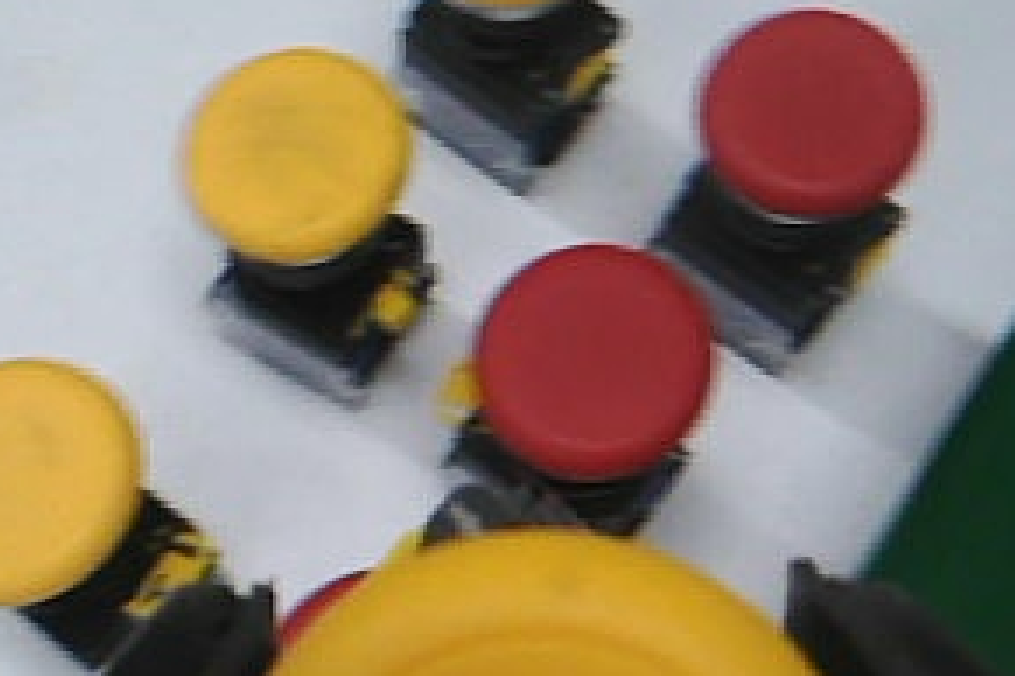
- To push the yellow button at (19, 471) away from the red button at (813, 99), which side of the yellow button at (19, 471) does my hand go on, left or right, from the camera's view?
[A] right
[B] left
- A
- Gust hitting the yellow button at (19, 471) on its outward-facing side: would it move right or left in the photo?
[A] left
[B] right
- B
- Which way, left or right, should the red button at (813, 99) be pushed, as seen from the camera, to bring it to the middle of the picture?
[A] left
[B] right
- A
